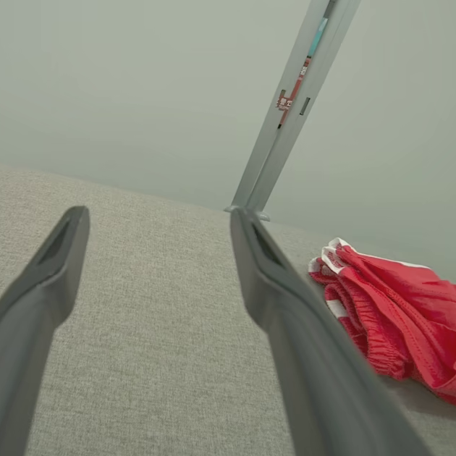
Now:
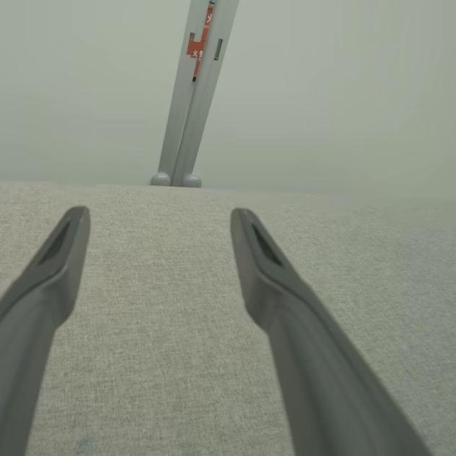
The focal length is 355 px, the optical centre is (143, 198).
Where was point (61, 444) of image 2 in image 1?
[168, 361]
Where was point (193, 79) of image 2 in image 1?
[278, 127]
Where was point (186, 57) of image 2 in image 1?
[275, 107]
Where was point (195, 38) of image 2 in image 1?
[285, 93]
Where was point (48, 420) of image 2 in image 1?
[159, 345]
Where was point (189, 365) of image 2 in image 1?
[256, 339]
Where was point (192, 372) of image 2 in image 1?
[258, 344]
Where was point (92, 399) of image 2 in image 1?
[188, 341]
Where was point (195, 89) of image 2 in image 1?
[278, 136]
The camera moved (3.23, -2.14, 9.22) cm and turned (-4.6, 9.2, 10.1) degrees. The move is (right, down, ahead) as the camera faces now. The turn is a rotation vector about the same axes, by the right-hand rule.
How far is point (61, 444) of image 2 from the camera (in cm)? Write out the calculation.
In image 1: (168, 361)
Lens distortion: too large to triangulate
Depth ≈ 15.7 cm
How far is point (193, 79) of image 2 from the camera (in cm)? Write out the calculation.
In image 1: (278, 127)
Lens distortion: small
Corrected for the turn = (278, 127) rotated by (4.6, -9.2, -10.1) degrees = (202, 83)
Disparity in x = 202 - 193 = 9 px, too small to triangulate
Depth ≈ 63.7 cm
